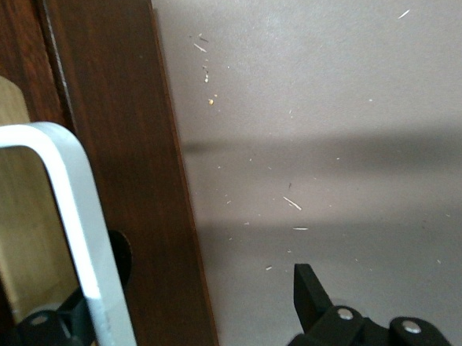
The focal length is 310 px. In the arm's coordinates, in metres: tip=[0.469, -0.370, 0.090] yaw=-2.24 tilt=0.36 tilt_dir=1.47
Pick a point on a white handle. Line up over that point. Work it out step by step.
White handle: pixel (58, 147)
Spot straight below the gripper: (247, 203)
Gap right in the image ~ -0.033 m
Gap up in the image ~ 0.081 m
Image right, in the arm's axes = (cos(yaw), sin(yaw)) = (cos(-2.24), sin(-2.24)) = (-0.620, -0.784)
Image up, in the arm's axes = (-sin(yaw), cos(yaw)) = (0.784, -0.620)
Move = gap right * image right + gap up * image up = -0.033 * (-0.620, -0.784) + 0.081 * (0.784, -0.620) = (0.084, -0.024) m
Target = tip + move = (0.469, -0.370) + (0.084, -0.024) = (0.553, -0.394) m
Distance to move = sqrt(0.084**2 + (-0.024)**2) = 0.087 m
Lined up already (within 0.02 m)? 0.087 >= 0.02, so no
